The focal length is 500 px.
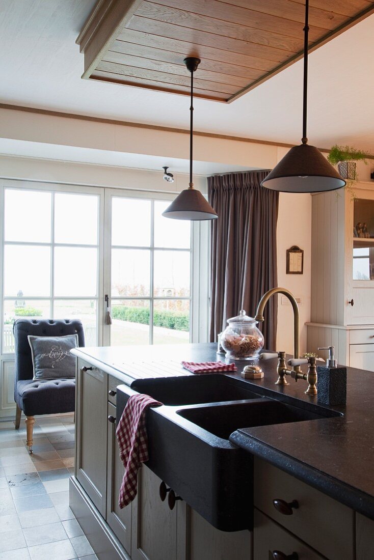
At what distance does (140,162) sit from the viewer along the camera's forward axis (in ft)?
14.3

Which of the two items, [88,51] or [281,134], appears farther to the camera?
[281,134]

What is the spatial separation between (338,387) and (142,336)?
3.35 meters

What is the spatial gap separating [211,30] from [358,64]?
1.18 meters

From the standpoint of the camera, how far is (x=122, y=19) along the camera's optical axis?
2.09 m

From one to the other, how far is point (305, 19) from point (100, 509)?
227cm

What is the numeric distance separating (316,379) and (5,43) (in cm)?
237

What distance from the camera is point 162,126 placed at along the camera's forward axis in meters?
4.11

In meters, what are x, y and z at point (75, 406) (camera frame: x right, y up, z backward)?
(-0.64, -0.73, -2.88)

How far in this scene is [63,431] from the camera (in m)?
4.25

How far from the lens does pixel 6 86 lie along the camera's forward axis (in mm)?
3293

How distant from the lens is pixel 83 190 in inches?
180

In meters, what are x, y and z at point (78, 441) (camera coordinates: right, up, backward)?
(-0.60, -0.90, -2.77)

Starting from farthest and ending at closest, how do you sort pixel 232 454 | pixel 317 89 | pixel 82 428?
pixel 317 89 → pixel 82 428 → pixel 232 454

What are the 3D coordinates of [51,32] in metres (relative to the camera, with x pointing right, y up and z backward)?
(-0.70, 1.28, -2.58)

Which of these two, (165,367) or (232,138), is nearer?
(165,367)

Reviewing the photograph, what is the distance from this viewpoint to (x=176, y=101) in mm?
3492

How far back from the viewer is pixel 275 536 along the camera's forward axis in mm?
1147

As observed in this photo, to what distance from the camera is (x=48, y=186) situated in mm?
4465

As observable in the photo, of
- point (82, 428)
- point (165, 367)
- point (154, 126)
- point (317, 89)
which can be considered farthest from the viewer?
point (154, 126)

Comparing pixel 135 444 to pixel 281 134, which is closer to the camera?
pixel 135 444

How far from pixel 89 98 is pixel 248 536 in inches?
120

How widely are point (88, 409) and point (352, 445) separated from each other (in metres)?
1.72
